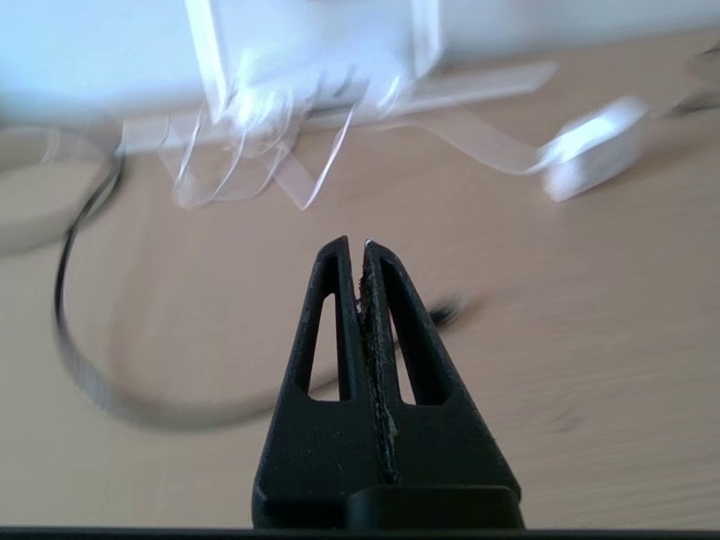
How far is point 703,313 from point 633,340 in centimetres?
6.0

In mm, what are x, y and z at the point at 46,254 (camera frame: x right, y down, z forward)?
(-278, -14, 405)

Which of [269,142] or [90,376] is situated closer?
[90,376]

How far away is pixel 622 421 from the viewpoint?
0.296m

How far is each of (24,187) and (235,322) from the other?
0.323 m

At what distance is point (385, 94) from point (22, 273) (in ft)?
1.302

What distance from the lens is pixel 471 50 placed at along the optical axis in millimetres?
603

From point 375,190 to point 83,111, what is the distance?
41.6 cm

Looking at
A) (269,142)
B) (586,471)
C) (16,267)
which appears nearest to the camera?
(586,471)

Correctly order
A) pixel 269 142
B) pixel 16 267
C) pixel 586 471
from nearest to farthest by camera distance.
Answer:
pixel 586 471 < pixel 16 267 < pixel 269 142

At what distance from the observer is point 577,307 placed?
1.168 feet

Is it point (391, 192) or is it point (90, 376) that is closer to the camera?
point (90, 376)

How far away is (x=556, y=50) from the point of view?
613 mm

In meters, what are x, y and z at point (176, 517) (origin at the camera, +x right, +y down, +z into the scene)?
(-0.098, 0.132, 0.249)

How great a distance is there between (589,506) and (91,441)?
11.13 inches

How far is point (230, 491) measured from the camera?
0.846ft

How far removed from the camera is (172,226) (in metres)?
0.426

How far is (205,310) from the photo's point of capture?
0.353m

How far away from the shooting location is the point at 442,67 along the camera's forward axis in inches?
23.60

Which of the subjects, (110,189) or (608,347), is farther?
(110,189)

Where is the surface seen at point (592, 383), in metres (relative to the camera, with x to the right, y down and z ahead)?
(0.142, 0.070, 0.313)

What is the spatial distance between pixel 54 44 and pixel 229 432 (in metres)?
0.528

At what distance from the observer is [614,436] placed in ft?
0.950
